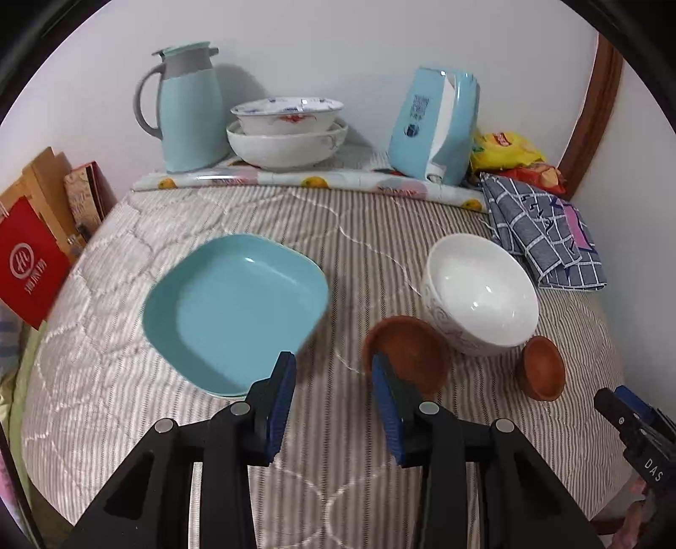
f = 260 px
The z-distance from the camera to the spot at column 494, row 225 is 330 mm.
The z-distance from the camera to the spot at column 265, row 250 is 240 mm.
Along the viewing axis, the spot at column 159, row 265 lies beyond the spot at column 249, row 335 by 50 mm.
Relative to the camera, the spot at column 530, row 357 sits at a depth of 208 mm.
